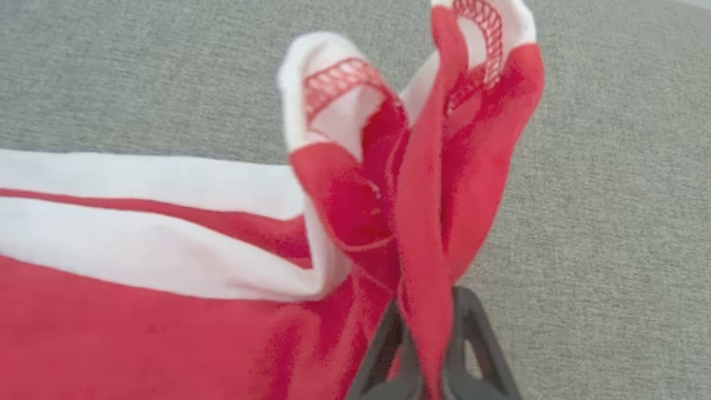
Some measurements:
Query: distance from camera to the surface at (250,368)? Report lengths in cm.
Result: approximately 14.7 cm
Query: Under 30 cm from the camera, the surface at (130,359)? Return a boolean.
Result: true
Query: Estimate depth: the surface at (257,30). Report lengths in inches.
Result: approximately 8.8 in
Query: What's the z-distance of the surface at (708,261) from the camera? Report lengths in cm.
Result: approximately 18.4 cm
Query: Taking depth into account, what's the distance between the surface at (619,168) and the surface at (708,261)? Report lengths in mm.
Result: approximately 46 mm
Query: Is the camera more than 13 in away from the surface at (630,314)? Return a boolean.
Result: false
